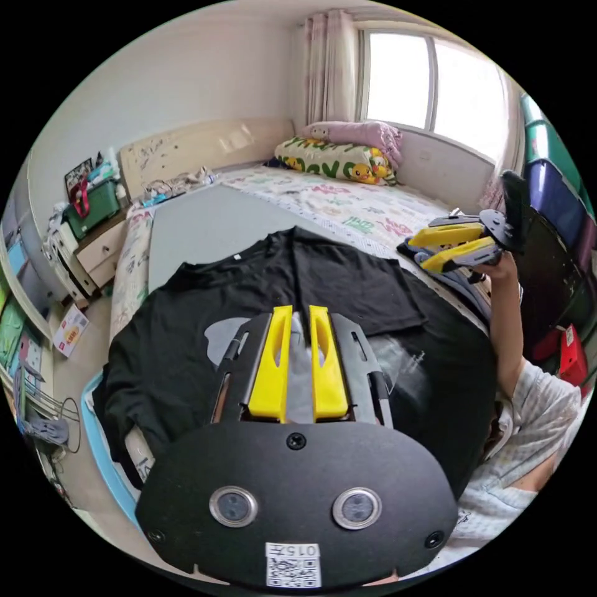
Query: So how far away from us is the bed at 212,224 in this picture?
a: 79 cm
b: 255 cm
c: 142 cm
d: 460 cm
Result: a
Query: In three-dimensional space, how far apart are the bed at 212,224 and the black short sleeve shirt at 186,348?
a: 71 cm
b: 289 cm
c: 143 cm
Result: a
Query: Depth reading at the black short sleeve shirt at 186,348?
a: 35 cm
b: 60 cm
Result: a
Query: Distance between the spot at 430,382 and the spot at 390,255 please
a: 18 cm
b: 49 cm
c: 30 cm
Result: b
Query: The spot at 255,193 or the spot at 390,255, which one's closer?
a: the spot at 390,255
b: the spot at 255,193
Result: a
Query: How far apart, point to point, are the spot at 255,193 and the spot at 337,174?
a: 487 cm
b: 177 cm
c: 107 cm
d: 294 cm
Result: c
